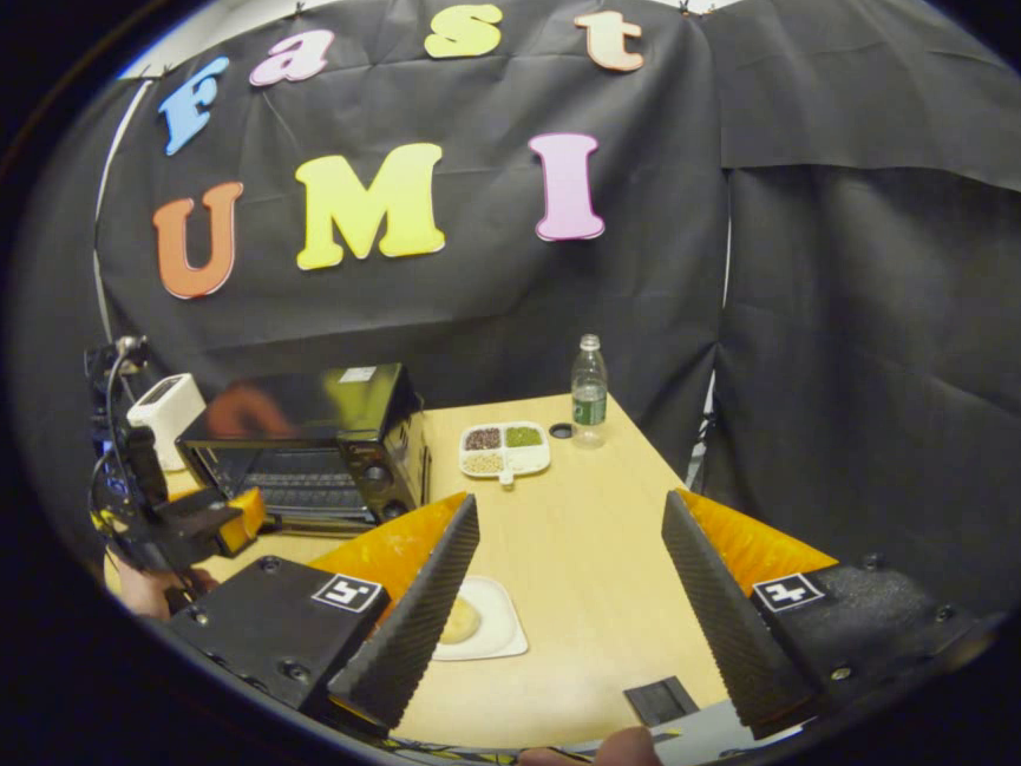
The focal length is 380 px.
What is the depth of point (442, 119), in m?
0.692
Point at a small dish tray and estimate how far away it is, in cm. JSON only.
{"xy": [489, 452], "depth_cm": 60.9}
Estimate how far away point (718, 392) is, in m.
1.059
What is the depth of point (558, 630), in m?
0.305
